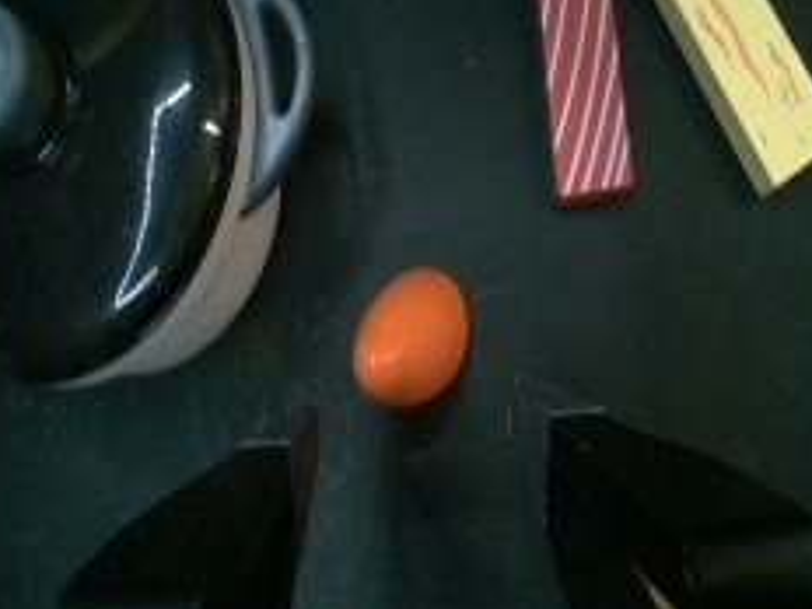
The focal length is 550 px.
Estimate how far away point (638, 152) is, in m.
0.196
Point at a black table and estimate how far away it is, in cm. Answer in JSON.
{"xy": [757, 330], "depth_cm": 18.7}
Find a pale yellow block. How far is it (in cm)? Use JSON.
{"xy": [757, 40], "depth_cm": 18.4}
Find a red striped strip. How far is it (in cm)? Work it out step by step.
Pixel: (582, 50)
Endpoints: (544, 63), (617, 55)
Size in the image = √((617 - 544)² + (63 - 55)²) = 73 px
Actual size ≈ 2.5 cm
Distance = focal length · actual size / size in the image = 550 · 2.5 / 73 = 18.8 cm
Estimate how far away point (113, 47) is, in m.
0.145
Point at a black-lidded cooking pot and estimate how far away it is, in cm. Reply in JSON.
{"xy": [110, 141], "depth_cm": 14.4}
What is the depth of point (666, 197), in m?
0.194
